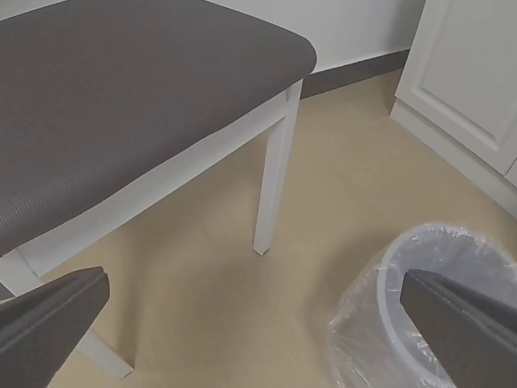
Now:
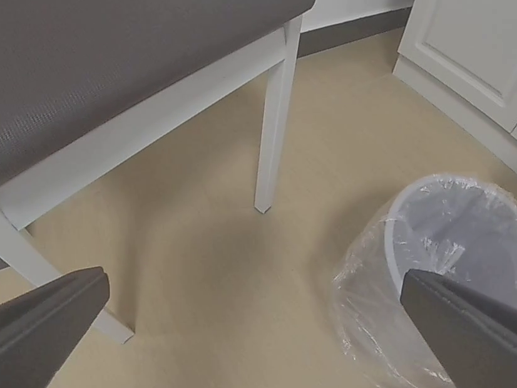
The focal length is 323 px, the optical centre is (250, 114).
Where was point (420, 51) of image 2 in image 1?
[417, 96]
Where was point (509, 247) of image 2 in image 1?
[498, 292]
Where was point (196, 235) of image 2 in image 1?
[195, 275]
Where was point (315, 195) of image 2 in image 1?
[312, 238]
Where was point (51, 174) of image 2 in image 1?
[72, 228]
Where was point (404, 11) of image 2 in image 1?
[402, 54]
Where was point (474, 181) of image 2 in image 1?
[464, 229]
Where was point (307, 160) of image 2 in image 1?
[305, 203]
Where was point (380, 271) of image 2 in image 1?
[373, 316]
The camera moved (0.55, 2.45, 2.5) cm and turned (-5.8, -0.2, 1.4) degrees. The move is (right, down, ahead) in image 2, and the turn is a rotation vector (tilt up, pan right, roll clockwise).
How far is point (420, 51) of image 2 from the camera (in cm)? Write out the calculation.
Match in image 1: (417, 96)
Lens distortion: too large to triangulate
Depth by eye: about 85.0 cm
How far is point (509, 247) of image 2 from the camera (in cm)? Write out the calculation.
Match in image 1: (498, 292)
Lens distortion: too large to triangulate
Depth by eye: about 34.4 cm
